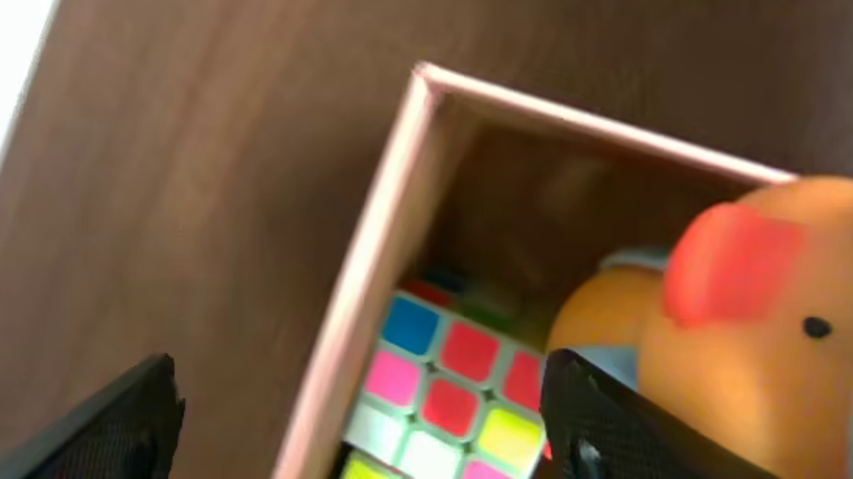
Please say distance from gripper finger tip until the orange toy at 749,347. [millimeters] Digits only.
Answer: 61
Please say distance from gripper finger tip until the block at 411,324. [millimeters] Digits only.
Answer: 64
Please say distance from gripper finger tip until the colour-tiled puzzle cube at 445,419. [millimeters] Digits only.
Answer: 73
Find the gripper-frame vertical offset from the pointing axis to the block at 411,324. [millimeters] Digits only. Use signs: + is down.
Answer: 31
